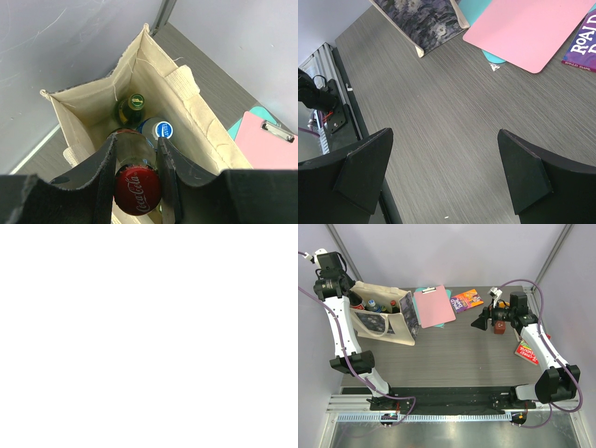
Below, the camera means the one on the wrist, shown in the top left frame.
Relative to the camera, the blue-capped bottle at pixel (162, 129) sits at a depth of 33.9 cm.
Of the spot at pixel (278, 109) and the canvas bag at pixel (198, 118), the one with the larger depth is the spot at pixel (278, 109).
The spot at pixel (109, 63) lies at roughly 51.2 cm from the camera.
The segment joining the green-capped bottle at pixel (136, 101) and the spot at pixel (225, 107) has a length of 33.0 cm.
